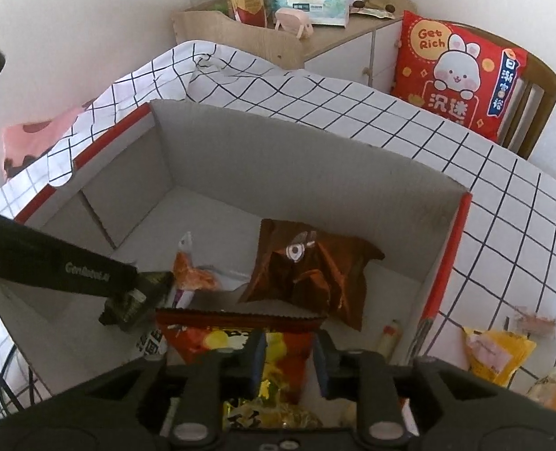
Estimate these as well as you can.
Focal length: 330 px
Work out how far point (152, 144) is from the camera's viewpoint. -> 29.4 centimetres.
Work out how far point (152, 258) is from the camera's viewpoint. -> 28.6 centimetres.
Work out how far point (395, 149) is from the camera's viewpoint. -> 36.2 centimetres.
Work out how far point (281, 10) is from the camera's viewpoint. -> 54.4 centimetres.
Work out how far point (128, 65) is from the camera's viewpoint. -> 59.1 centimetres.
